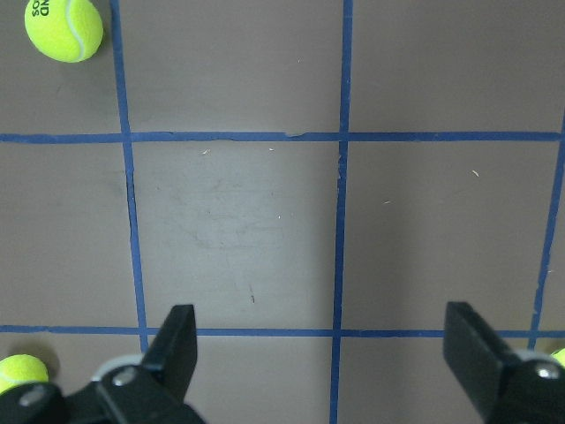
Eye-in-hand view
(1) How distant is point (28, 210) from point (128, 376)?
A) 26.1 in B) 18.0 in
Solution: B
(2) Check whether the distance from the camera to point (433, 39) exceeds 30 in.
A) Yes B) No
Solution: B
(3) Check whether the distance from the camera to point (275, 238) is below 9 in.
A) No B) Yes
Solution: A
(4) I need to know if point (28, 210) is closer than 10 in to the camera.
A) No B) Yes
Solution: A
